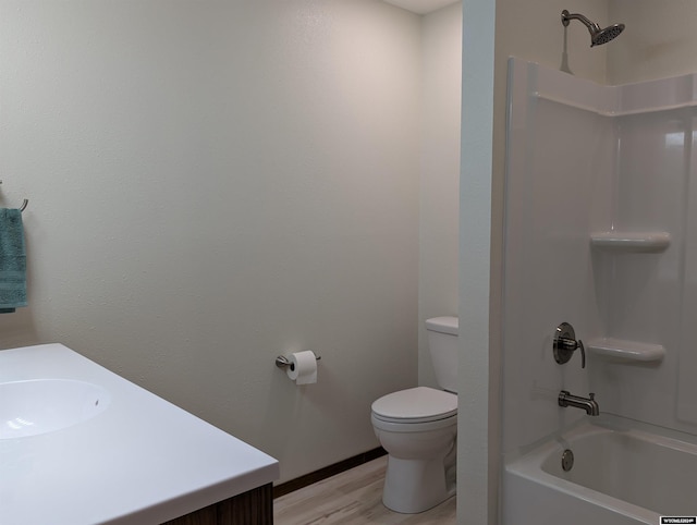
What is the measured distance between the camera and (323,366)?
2932 mm

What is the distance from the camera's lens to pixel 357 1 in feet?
9.63

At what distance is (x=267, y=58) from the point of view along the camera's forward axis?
259 cm

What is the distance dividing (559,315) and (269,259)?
1.28 metres

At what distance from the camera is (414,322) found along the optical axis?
3.37 m

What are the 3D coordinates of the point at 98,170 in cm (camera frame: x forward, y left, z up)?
(213, 93, 34)

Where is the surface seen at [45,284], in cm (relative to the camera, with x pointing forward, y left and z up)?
(203, 107, -8)

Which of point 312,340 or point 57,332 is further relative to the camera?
point 312,340

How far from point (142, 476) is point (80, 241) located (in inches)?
56.3

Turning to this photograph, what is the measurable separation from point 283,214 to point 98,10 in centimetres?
110

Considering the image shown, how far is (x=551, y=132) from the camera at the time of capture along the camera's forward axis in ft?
6.66

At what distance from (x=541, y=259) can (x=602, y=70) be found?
0.91 meters

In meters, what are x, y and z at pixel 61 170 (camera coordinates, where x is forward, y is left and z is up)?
(2.05, 1.02, 0.33)

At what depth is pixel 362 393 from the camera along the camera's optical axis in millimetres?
3127

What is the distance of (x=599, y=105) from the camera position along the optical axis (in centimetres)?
227

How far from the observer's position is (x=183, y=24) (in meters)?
2.32

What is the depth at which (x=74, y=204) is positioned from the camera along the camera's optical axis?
2084mm

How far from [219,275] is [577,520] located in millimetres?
1631

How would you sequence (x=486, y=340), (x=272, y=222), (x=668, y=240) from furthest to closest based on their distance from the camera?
(x=272, y=222) > (x=668, y=240) > (x=486, y=340)

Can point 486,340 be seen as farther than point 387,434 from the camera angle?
No

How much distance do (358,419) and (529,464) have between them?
1314 mm

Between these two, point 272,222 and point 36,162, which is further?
point 272,222

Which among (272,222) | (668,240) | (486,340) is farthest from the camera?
(272,222)
